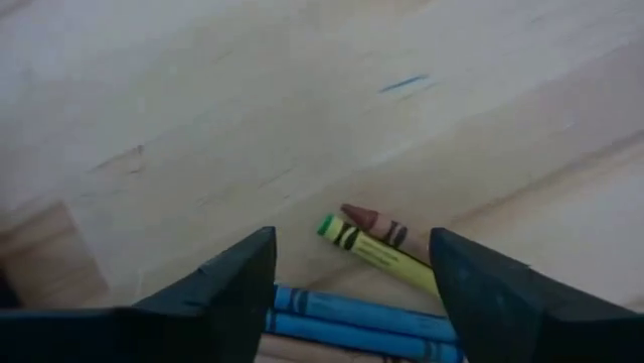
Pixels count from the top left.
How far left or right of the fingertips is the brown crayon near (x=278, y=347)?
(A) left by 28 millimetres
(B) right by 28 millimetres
(A) left by 28 millimetres
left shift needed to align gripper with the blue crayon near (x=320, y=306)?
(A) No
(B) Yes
(B) Yes
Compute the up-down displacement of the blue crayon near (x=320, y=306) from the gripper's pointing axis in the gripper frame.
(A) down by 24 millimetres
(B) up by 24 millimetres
(A) down by 24 millimetres
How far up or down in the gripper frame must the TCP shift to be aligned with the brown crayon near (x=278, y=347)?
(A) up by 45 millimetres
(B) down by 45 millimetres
(B) down by 45 millimetres
